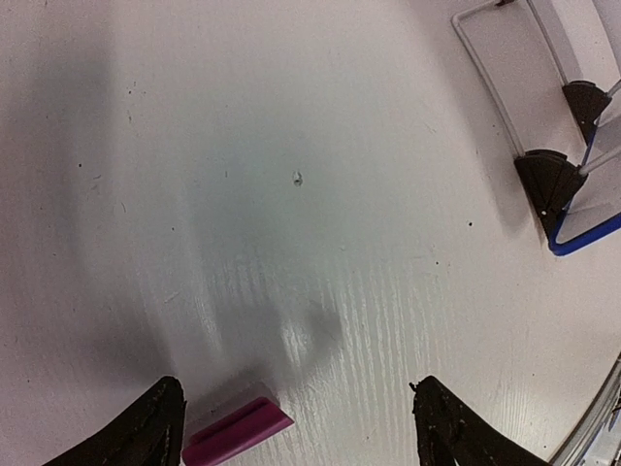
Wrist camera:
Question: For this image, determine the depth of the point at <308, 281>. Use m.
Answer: About 0.121 m from the camera.

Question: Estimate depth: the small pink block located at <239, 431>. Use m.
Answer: The depth is 0.100 m.

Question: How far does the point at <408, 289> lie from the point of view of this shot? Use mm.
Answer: Its depth is about 140 mm.

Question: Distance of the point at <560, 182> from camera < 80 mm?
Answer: No

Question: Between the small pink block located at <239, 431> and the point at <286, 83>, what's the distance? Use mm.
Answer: 129 mm

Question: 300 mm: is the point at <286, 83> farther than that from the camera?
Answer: No

